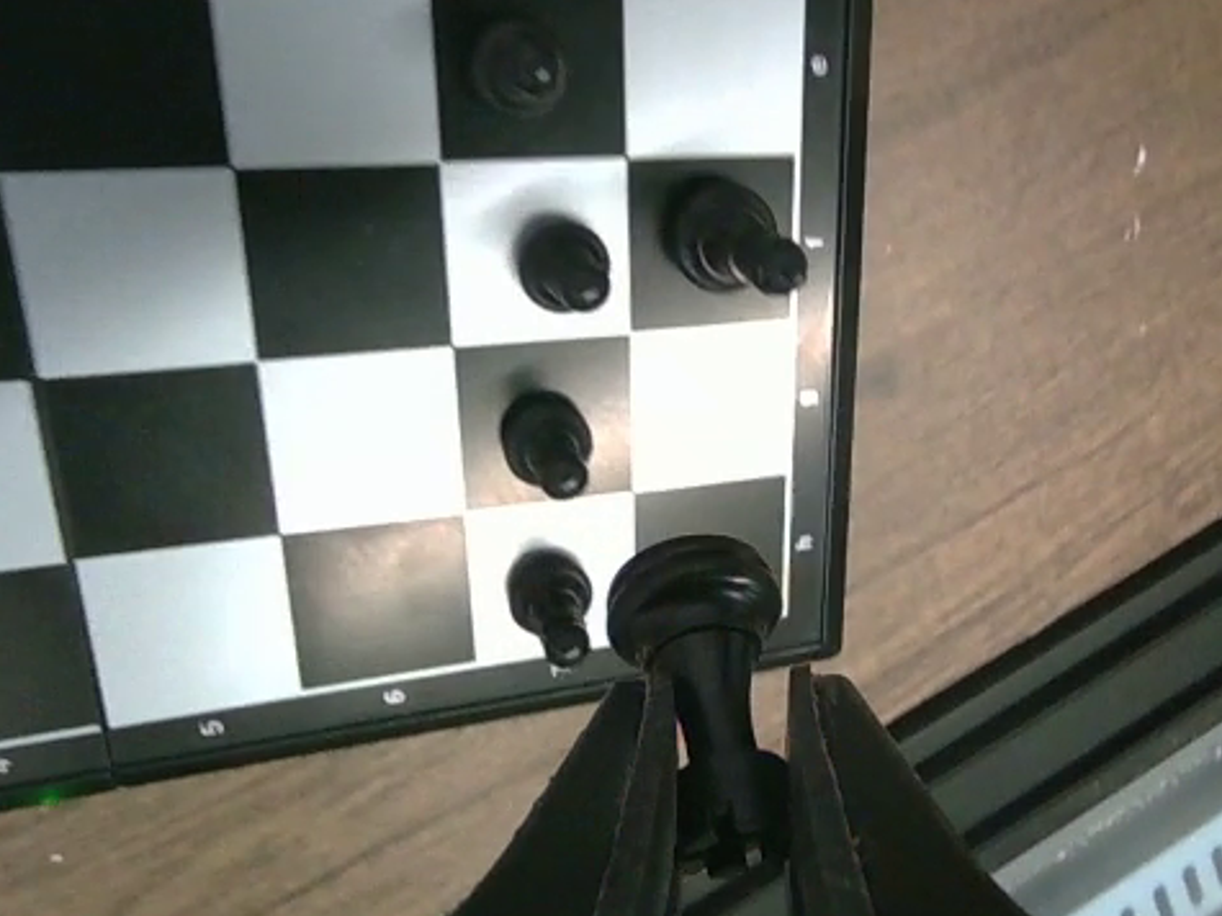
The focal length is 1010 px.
Question: Tell me the distance between the camera and the black pawn at [549, 590].
A. 77.4cm
B. 38.1cm
C. 9.2cm
D. 18.8cm
Answer: D

Question: Tell me the distance between the camera and the board at [217, 330].
A. 32.6cm
B. 65.7cm
C. 16.2cm
Answer: C

Question: Before I do anything, I need to know how wide the black pawn at [549, 590] is. In cm, please.
Answer: 1.5cm

